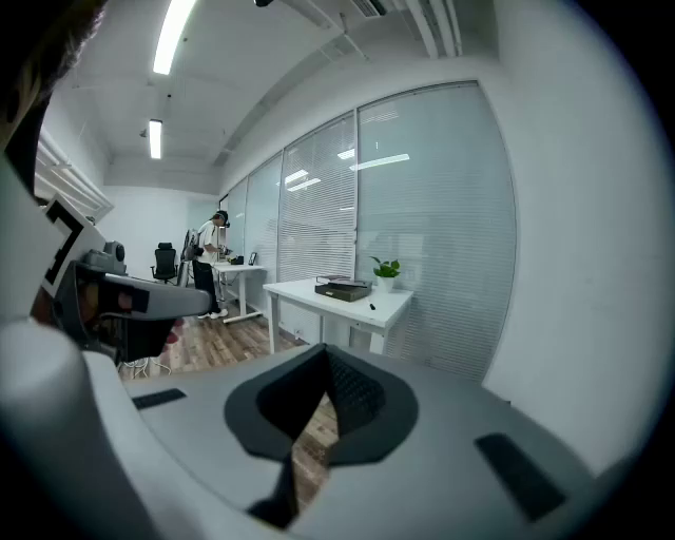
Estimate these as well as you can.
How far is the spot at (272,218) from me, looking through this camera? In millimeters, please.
I'd say 1908 millimeters.
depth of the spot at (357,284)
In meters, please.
0.929 meters.
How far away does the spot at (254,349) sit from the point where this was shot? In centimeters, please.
Roughly 141.0 centimeters from the viewpoint.
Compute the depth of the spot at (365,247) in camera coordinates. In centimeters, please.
Somewhere near 120.4 centimeters.
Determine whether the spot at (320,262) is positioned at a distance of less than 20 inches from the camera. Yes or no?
no
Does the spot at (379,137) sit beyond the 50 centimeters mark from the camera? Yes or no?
yes
